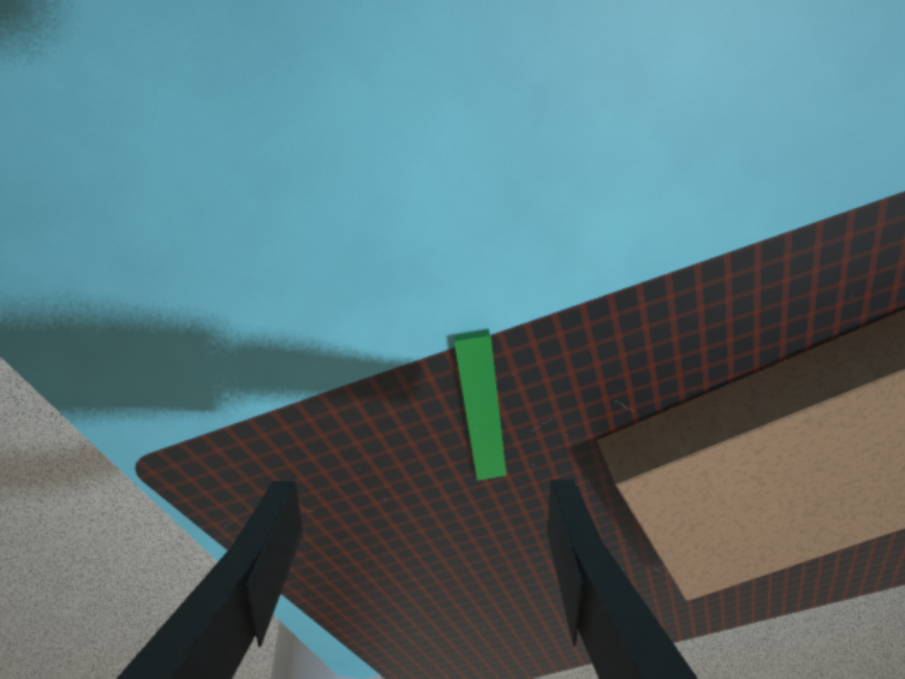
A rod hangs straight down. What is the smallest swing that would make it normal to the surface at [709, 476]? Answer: 0°
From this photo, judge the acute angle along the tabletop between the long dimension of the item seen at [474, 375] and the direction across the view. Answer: 82°
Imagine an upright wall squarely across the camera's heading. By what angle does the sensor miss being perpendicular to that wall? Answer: 38°
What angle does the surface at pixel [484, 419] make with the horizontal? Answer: 0°
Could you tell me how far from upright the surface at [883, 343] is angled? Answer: 0°
